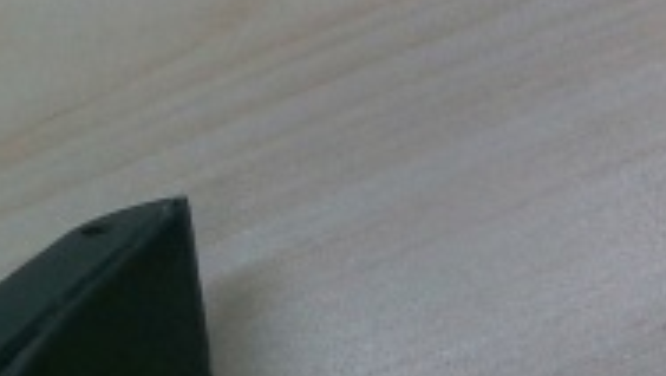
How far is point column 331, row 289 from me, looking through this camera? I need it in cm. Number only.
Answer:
11.1
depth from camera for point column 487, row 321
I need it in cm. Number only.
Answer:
10.5
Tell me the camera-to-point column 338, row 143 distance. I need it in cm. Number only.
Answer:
12.1
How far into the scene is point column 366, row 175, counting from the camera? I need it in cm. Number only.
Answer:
11.8
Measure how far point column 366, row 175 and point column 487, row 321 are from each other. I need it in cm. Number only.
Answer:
2.9
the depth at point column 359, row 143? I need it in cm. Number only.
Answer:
12.0
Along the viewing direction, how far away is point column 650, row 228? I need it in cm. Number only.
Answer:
10.6
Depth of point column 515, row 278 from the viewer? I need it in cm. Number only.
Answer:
10.7
